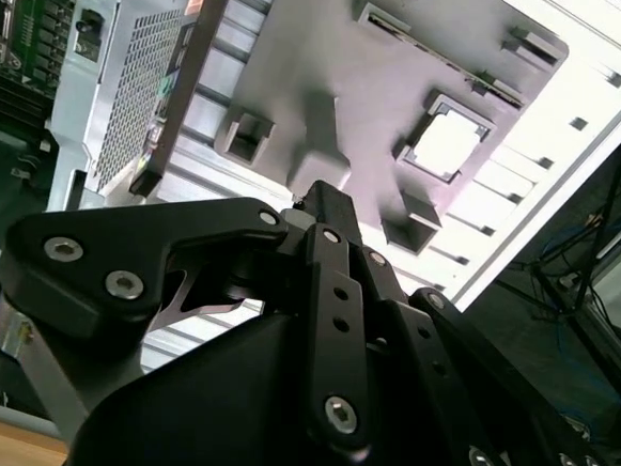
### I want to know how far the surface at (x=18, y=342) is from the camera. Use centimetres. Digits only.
7.5

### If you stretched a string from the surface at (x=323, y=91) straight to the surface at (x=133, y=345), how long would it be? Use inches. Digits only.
11.9

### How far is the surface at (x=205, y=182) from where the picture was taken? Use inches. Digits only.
15.5

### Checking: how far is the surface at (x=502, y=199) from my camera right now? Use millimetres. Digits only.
399

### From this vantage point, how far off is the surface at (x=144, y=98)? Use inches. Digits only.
10.6

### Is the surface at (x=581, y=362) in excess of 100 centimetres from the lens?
Yes.

